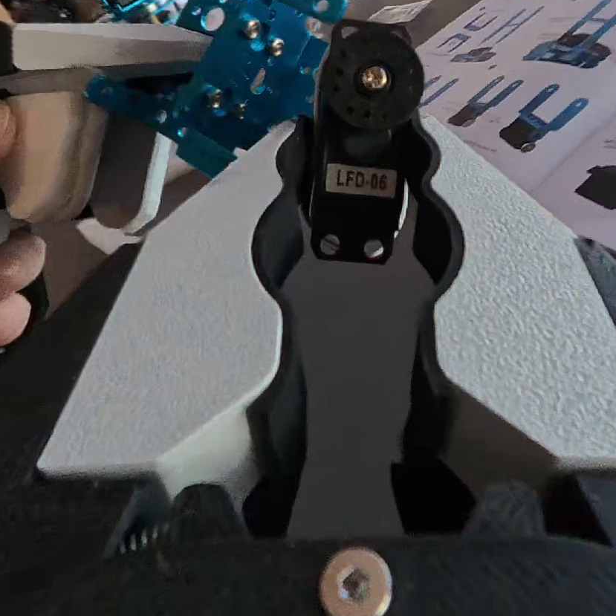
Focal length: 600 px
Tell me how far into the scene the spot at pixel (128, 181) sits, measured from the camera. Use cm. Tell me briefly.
Measured from the camera, the spot at pixel (128, 181) is 20.7cm away.

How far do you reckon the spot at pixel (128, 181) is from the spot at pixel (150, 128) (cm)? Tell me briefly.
The distance of the spot at pixel (128, 181) from the spot at pixel (150, 128) is about 2.0cm.

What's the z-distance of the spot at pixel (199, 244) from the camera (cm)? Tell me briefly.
From the lens, the spot at pixel (199, 244) is about 9.6cm away.

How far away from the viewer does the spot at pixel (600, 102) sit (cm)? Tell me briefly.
Relative to the camera, the spot at pixel (600, 102) sits at a depth of 28.1cm.

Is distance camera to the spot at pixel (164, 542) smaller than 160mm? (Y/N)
Y

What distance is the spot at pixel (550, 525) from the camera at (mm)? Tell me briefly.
In this image, the depth of the spot at pixel (550, 525) is roughly 71mm.

